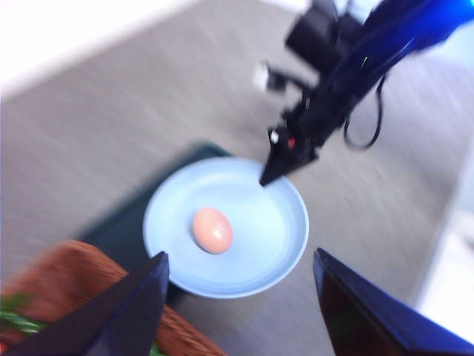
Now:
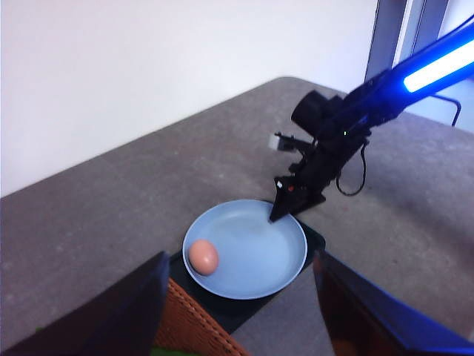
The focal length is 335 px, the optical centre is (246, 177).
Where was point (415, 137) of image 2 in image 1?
hidden
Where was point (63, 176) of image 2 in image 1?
out of view
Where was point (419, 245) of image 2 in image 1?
[370, 183]
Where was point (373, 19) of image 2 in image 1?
out of view
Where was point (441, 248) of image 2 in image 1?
[392, 184]
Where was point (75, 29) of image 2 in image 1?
out of view
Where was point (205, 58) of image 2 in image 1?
out of view
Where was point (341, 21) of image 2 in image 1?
out of view
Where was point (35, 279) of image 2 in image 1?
out of view
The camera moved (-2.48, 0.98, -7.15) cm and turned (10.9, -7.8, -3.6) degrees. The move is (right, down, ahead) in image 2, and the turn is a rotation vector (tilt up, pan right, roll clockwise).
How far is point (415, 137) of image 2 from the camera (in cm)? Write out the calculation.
Match in image 1: hidden, so can't triangulate
Depth ~ 86.4 cm
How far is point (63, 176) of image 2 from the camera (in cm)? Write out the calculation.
Match in image 1: out of view, so can't triangulate
Depth ~ 75.3 cm
